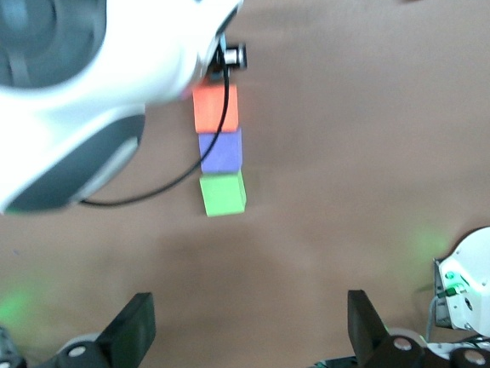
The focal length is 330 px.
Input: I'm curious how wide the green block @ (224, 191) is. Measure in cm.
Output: 6.4 cm
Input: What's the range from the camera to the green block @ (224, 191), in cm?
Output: 50.1 cm
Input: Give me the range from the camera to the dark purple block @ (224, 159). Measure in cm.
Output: 49.3 cm
